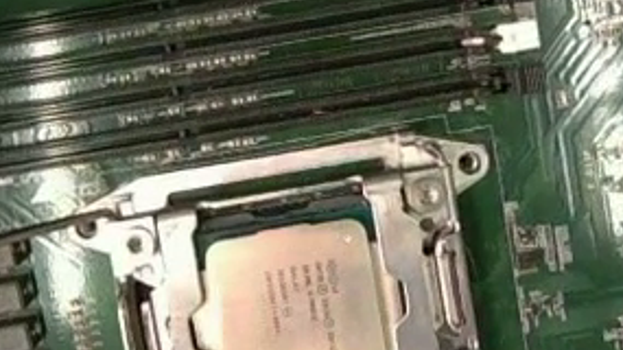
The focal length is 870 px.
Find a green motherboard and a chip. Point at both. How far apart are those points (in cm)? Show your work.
Green motherboard: pixel (615, 44), depth: about 21.0 cm
Chip: pixel (289, 289), depth: about 20.2 cm
Difference in the image plane: about 9.8 cm
Depth difference = 21.0 - 20.2 = 0.8 cm
Distance = sqrt(difference in the image plane^2 + depth difference^2) = sqrt(9.8^2 + 0.8^2) = 9.8 cm
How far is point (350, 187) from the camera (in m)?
0.206
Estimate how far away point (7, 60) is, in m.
0.208
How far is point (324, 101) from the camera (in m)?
0.208
